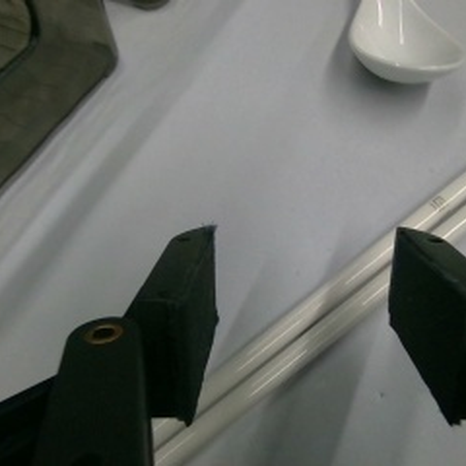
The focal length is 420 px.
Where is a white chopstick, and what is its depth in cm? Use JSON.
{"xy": [338, 323], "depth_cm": 12.7}
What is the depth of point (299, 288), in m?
0.132
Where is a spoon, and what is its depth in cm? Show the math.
Pixel: (402, 47)
Edge pixels: (350, 41), (455, 41)
Size in pixels = 455 − 350 = 105 px
Real size ≈ 4.4 cm
Distance from the camera = focal length × real size / size in pixels = 420 × 4.4 / 105 = 17.6 cm
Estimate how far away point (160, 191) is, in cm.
14.7
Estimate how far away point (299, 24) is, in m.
0.190
